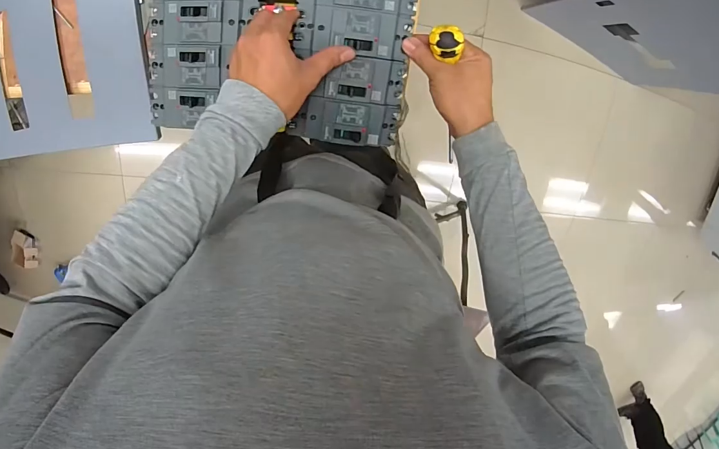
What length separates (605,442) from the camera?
0.224 meters

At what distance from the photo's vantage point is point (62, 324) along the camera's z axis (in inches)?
8.34

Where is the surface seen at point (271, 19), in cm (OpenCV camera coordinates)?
(-8.0, -19.4, 33.4)

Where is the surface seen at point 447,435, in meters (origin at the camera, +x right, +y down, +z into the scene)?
(0.047, 0.109, 0.182)

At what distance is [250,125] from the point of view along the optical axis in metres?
0.325

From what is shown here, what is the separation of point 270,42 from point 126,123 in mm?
339

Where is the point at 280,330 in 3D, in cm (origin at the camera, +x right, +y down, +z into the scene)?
(-4.3, 5.9, 21.2)

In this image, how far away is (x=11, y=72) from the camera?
1.419 ft

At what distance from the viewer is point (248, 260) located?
27.2cm

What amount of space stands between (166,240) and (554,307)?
0.345 meters

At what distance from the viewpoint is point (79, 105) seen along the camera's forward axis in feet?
1.629

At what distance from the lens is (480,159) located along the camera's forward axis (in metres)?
0.370

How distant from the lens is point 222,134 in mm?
318

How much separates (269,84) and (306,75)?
4.2 cm

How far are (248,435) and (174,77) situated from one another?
0.374m

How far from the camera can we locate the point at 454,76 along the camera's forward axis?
0.373 metres
